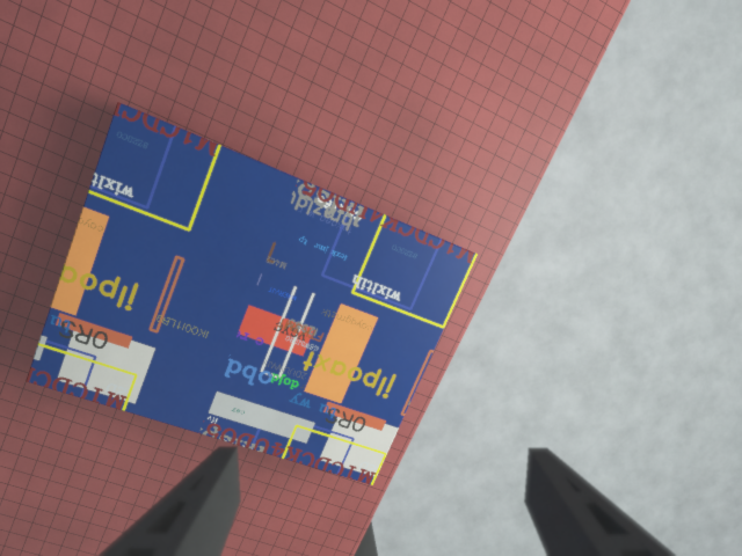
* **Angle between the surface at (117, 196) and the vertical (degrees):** 90 degrees
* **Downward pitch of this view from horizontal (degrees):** 76 degrees
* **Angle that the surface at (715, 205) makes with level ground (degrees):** 0 degrees
